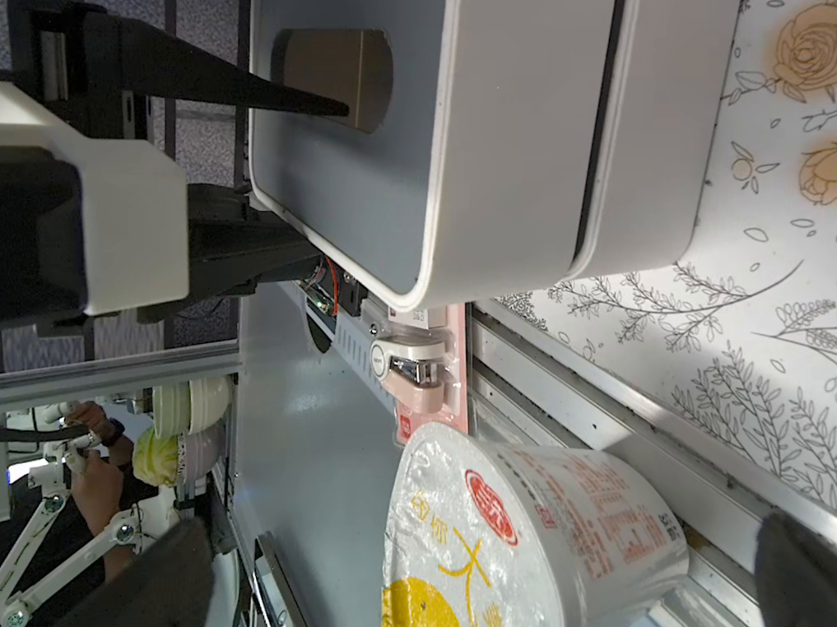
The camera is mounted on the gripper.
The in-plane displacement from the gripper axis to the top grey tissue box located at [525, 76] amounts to 1.2 centimeters to the right and 5.6 centimeters up.
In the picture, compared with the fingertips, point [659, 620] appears lower.
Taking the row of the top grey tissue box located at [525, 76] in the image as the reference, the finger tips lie below it.
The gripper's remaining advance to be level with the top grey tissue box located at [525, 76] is 9.1 centimeters.
